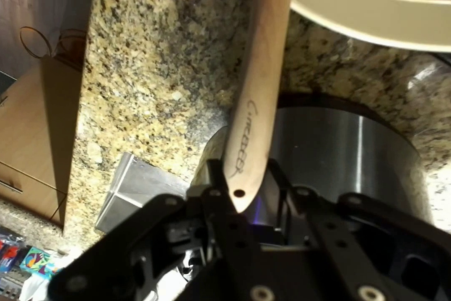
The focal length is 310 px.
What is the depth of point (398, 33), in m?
0.159
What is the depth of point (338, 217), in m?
0.104
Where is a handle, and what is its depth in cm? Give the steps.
Position in the image: (248, 144)
Edges: (237, 100), (276, 108)
Size in pixels = sqrt((276 - 237)^2 + (108 - 100)^2) = 40 px
Real size ≈ 1.9 cm
Depth = focal length * real size / size in pixels = 310 * 1.9 / 40 = 14.7 cm
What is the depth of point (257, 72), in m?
0.141
